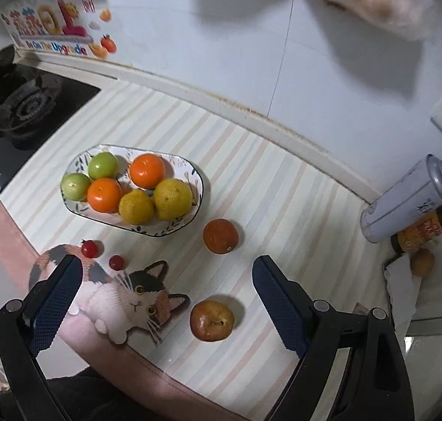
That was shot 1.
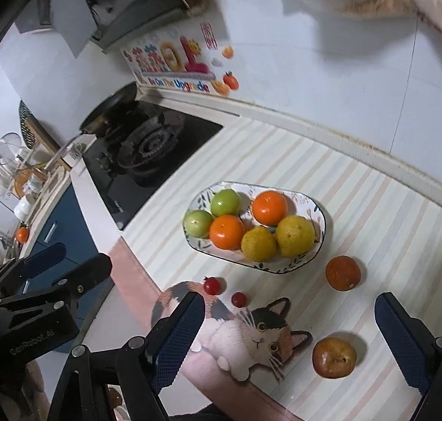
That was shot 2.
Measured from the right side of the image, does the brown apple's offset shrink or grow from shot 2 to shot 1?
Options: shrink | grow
grow
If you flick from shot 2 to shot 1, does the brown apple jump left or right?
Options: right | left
left
